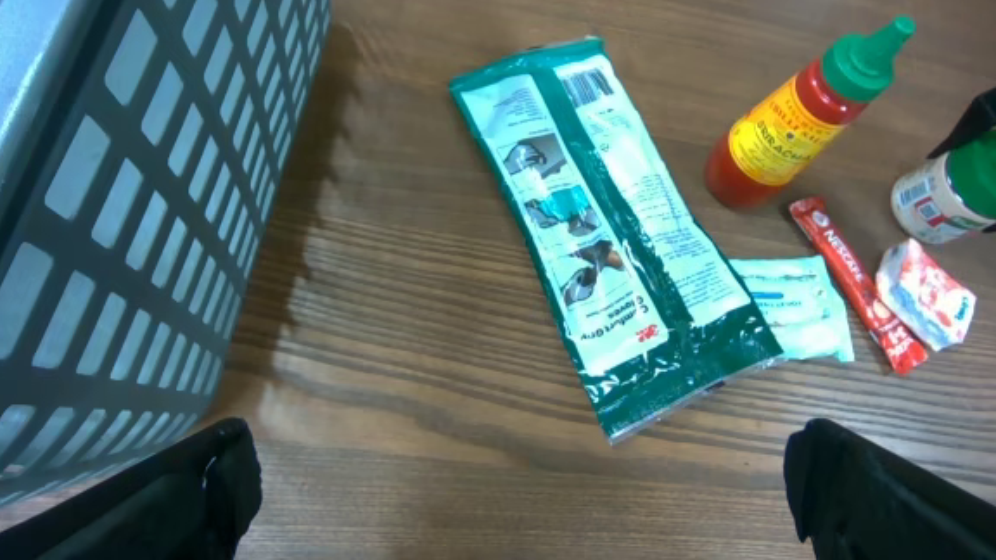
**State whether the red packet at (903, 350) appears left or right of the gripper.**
right

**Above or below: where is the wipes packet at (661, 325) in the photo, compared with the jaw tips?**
Above.

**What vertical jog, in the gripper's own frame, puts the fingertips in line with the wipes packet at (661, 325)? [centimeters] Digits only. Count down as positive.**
13.9

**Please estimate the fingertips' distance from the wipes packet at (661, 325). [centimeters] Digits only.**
29.5

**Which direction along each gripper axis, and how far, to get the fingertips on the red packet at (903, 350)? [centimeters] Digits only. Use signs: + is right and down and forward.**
28.6, 18.6, 28.1

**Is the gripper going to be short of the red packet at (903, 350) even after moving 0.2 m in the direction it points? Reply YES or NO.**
YES.

